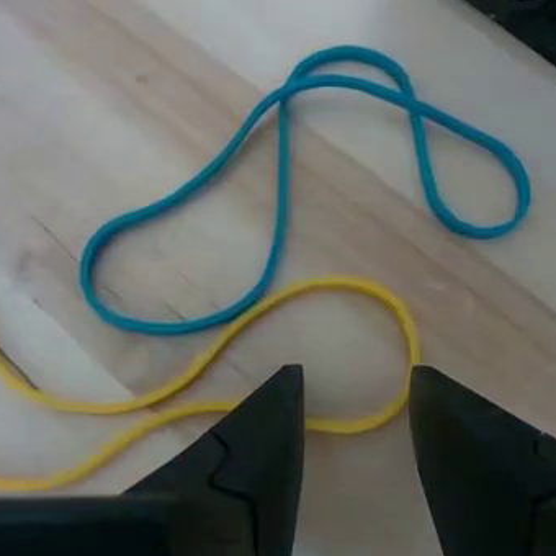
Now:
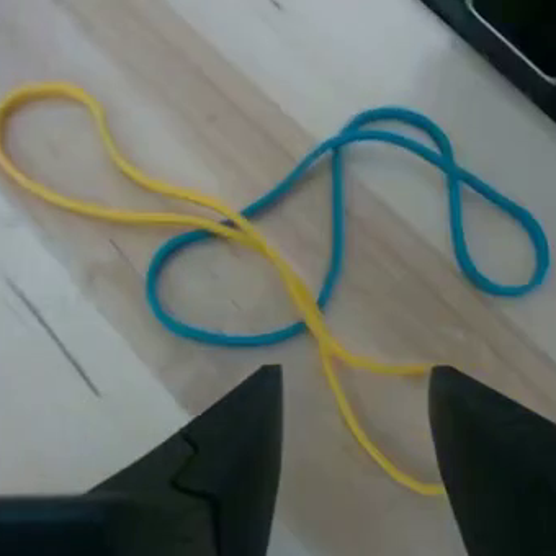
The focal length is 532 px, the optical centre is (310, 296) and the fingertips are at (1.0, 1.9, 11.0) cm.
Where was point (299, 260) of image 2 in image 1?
[253, 224]
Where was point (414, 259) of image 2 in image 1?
[382, 210]
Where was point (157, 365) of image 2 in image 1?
[106, 355]
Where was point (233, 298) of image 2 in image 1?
[183, 274]
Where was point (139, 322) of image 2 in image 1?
[81, 310]
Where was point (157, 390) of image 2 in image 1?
[109, 381]
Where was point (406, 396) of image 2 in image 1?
[385, 359]
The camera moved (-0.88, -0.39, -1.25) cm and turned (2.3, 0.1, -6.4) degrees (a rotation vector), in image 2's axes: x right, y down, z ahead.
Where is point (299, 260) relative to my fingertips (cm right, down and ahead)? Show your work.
In image 1: (253, 224)
Lens distortion: small
Corrected for the turn = (253, 224) rotated by (-2.3, -0.1, 6.4) degrees = (259, 240)
Disparity in x = 259 - 299 = -40 px
Pixels from centre = 259 - 310 = -51 px
Depth = (focal length · move right - pixels from centre · move ahead) / disparity = (532 · (-0.88) - (-51) · (-1.25)) / (-40) = (-468.16 - 63.75) / (-40) = -531.91 / (-40) = 13.3 cm
Right of the camera = (x - centre x) · depth / focal length = (299 - 310) · 13.3 / 532 = -0.3 cm
Down from the camera = (y - centre y) · depth / focal length = (260 - 296) · 13.3 / 532 = -0.9 cm
From the fingertips = (right, down, depth) - fingertips = (-0.3, -0.9, 13.3) - (1.0, 1.9, 11.0) = (-1.3, -2.8, 2.3) cm
Would the fingertips close on that exact spot? no
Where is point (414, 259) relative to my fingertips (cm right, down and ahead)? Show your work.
In image 1: (382, 210)
Lens distortion: small
Corrected for the turn = (382, 210) rotated by (-2.3, -0.1, 6.4) degrees = (389, 240)
Disparity in x = 389 - 414 = -25 px
Pixels from centre = 389 - 310 = 79 px
Depth = (focal length · move right - pixels from centre · move ahead) / disparity = (532 · (-0.88) - 79 · (-1.25)) / (-25) = (-468.16 - (-98.75)) / (-25) = -369.41 / (-25) = 14.8 cm
Right of the camera = (x - centre x) · depth / focal length = (414 - 310) · 14.8 / 532 = 2.9 cm
Down from the camera = (y - centre y) · depth / focal length = (259 - 296) · 14.8 / 532 = -1.0 cm
From the fingertips = (right, down, depth) - fingertips = (2.9, -1.0, 14.8) - (1.0, 1.9, 11.0) = (1.9, -2.9, 3.8) cm
Would the fingertips close on that exact spot? no
